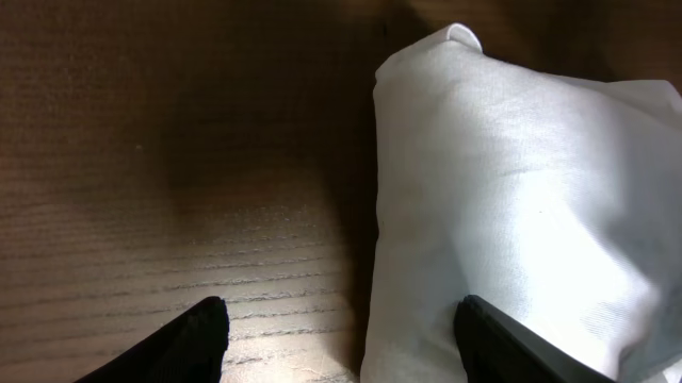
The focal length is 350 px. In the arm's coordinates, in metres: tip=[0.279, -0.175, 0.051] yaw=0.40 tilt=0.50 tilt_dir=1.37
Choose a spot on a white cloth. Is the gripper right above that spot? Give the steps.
White cloth: pixel (529, 202)
Going straight down, the gripper lands at: (300, 260)
Offset right in the image ≈ 0.063 m
Offset up in the image ≈ 0.030 m
Image right, in the arm's axes = (cos(yaw), sin(yaw)) = (cos(0.40), sin(0.40)) = (0.921, 0.389)
Image up, in the arm's axes = (-sin(yaw), cos(yaw)) = (-0.389, 0.921)
Move = offset right * image right + offset up * image up = 0.063 * (0.921, 0.389) + 0.030 * (-0.389, 0.921) = (0.046, 0.052) m
New position = tip + move = (0.279, -0.175) + (0.046, 0.052) = (0.325, -0.123) m
Distance to move = sqrt(0.046^2 + 0.052^2) = 0.069 m
Lined up (within 0.02 m)? 0.069 >= 0.02, so no
